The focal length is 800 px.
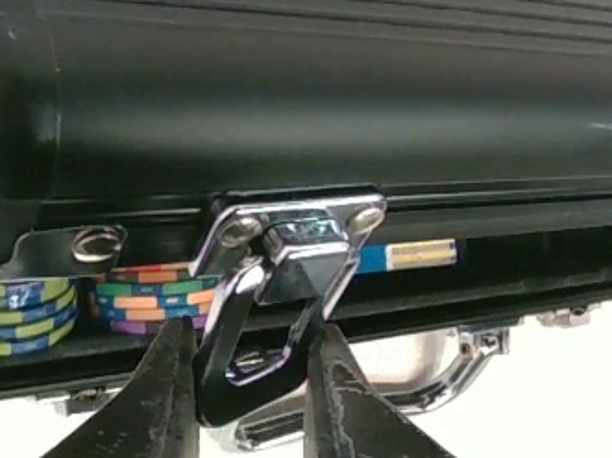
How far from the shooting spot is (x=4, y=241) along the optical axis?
101 mm

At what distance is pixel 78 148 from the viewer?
98 mm

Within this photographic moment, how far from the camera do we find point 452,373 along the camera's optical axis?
31.0 cm

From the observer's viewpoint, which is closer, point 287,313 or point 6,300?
point 287,313

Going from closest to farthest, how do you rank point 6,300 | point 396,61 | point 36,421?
point 396,61
point 6,300
point 36,421

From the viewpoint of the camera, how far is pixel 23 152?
0.095 m

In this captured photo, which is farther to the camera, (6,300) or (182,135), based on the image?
(6,300)

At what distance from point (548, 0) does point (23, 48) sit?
0.101 metres

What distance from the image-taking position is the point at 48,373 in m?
0.208

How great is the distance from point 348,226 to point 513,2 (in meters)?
0.058

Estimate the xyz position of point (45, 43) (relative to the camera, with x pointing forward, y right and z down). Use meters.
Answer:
(0.098, -0.033, -0.023)

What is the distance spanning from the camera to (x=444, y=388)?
0.313 m

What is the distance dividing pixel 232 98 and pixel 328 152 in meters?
0.017

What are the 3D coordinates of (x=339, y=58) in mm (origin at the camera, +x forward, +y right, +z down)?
(120, 5, -26)

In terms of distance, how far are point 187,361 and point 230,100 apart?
0.124ft

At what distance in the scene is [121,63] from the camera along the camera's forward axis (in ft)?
0.333

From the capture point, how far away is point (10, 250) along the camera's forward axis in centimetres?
10.2

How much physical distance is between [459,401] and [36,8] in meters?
0.263

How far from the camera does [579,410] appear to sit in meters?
0.362

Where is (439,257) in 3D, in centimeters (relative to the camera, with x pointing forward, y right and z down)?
(28.6, 4.7, 1.0)

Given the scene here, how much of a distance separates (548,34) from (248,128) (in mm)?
68

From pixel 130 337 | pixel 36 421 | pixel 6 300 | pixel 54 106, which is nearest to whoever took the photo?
pixel 54 106

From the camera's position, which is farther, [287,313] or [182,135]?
[287,313]
